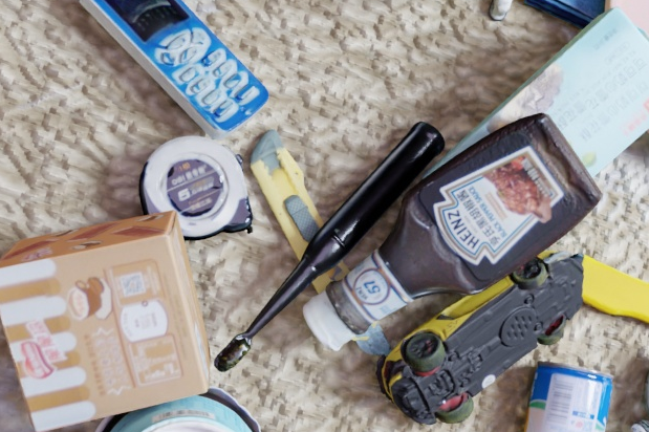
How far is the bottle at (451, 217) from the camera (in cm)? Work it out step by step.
Opposite edges: (309, 329), (575, 153)
Physical span ≈ 19.9 cm
Apparent span = √((575 - 309)² + (329 - 153)²) = 319 px
Focal length ≈ 960 px
Depth = focal length · physical span / apparent span = 960 · 19.9 / 319 = 59.9 cm
